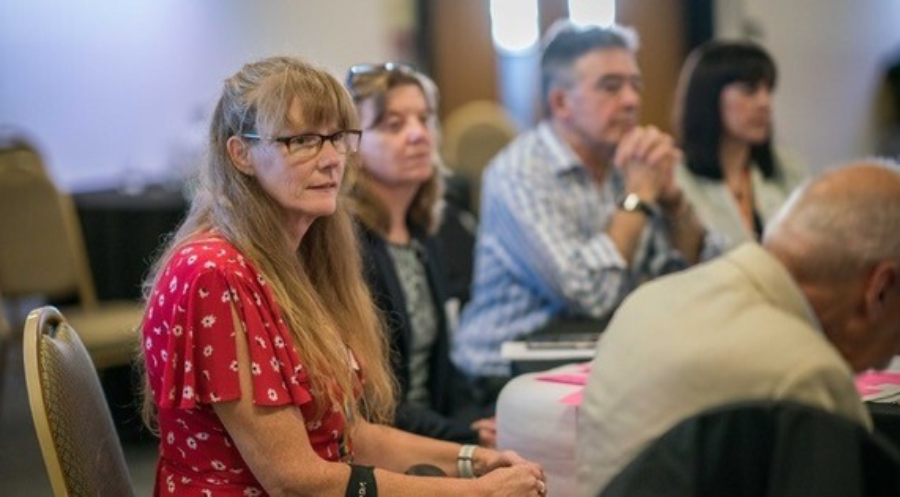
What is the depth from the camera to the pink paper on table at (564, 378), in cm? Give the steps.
Opposite edges: (536, 378), (587, 379)
Real size across the view ≈ 8.3 cm
Size in pixels = √((587 − 536)² + (379 − 378)²) = 51 px
Focal length ≈ 2740 px
Distance from the camera = focal length × real size / size in pixels = 2740 × 8.3 / 51 = 445.9 cm
